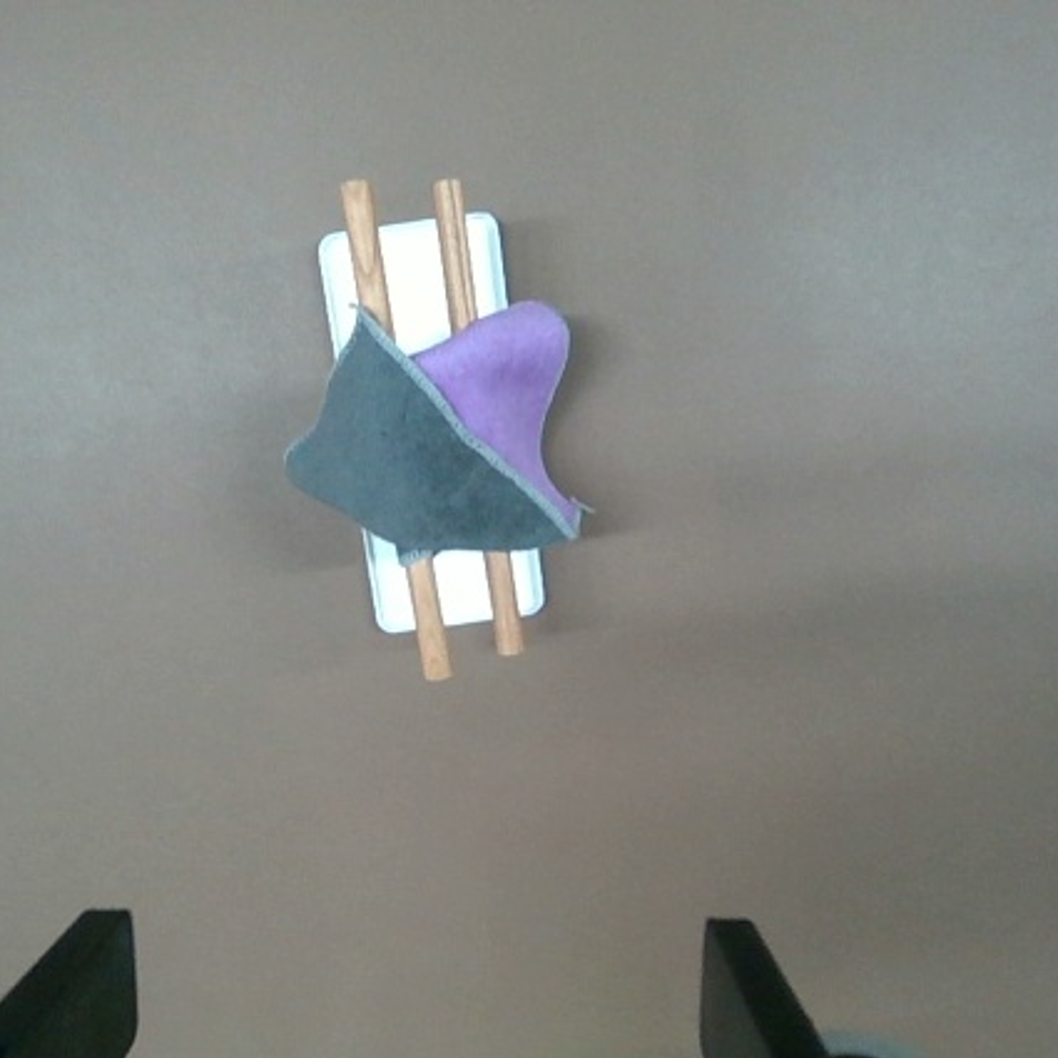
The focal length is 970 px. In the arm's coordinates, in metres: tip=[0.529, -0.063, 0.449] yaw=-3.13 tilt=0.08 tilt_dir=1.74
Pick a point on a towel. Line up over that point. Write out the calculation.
Towel: pixel (439, 449)
Going straight down, the gripper lands at: (457, 588)
Offset right in the picture: about -0.004 m
Offset up in the picture: about 0.086 m
Picture right, in the arm's axes = (cos(yaw), sin(yaw)) = (cos(-3.13), sin(-3.13)) = (-1.000, -0.012)
Picture up, in the arm's axes = (-sin(yaw), cos(yaw)) = (0.012, -1.000)
Move = offset right * picture right + offset up * picture up = -0.004 * (-1.000, -0.012) + 0.086 * (0.012, -1.000) = (0.005, -0.086) m
Goal = tip + move = (0.529, -0.063) + (0.005, -0.086) = (0.534, -0.149) m
Distance to move = sqrt(0.005^2 + (-0.086)^2) = 0.086 m
Lined up to begin with (within 0.02 m)? 0.086 >= 0.02, so no
